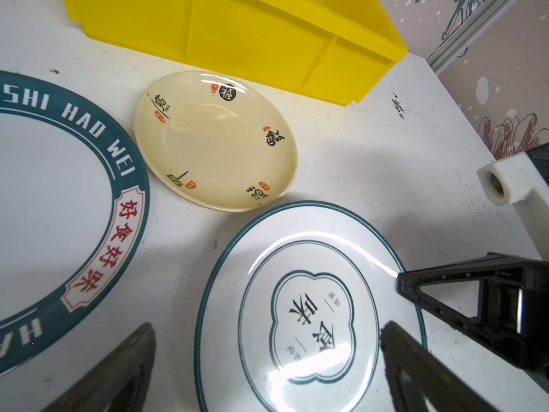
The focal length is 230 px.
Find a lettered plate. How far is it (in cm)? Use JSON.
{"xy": [214, 139], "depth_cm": 22.9}
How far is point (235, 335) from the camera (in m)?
0.152
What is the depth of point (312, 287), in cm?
18.8
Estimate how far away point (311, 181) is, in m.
0.260
